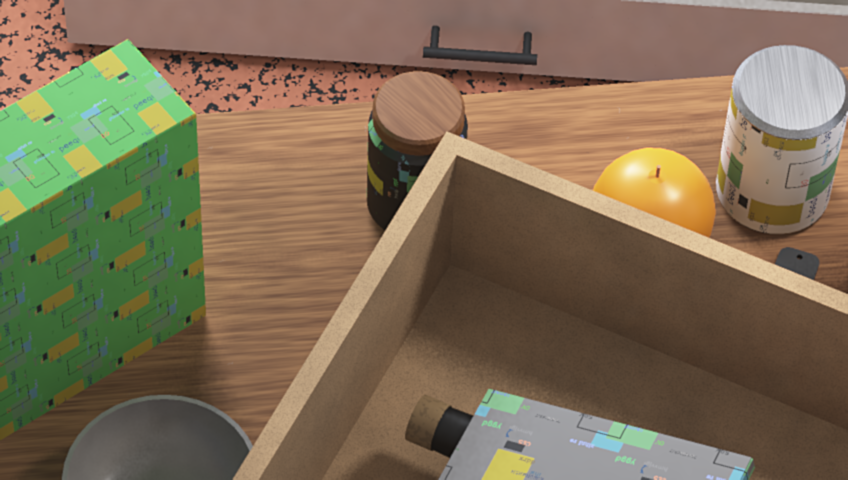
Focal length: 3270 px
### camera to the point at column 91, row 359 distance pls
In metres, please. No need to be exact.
2.0

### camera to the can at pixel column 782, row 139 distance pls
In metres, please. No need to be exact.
2.0

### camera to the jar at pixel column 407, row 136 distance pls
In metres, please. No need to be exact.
2.0

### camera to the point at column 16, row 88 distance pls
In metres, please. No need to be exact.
3.1

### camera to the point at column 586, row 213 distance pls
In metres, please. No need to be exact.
2.0

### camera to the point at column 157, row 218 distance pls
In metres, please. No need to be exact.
1.9

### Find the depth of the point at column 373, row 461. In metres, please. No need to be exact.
2.0

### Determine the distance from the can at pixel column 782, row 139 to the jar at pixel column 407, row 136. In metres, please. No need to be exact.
0.2

